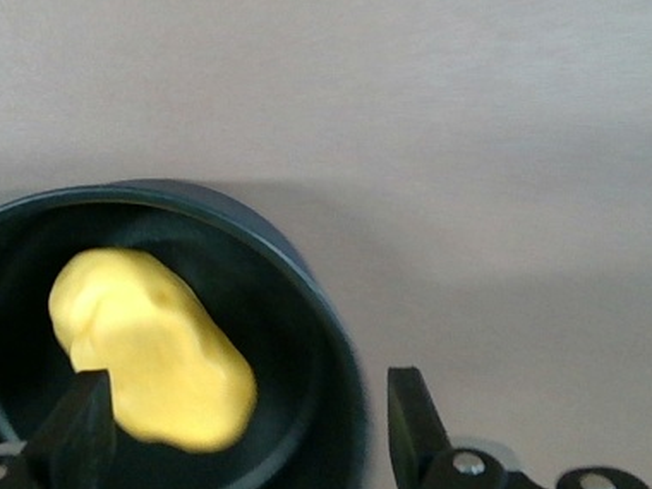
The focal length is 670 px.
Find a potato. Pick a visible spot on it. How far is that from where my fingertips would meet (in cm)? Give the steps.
Where the fingertips would meet: at (248, 393), depth ≈ 16.4 cm
Potato: at (151, 350), depth ≈ 24.8 cm
Forward = object depth - fingertip depth = 24.8 - 16.4 = 8.4 cm
Right of the fingertips ≈ -4.2 cm
Down from the fingertips ≈ 1.5 cm
Distance = √(forward² + right² + down²) = √(8.4² + (-4.2)² + 1.5²) = 9.5 cm
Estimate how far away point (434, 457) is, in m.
0.115
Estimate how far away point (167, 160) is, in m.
0.292
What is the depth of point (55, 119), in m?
0.291
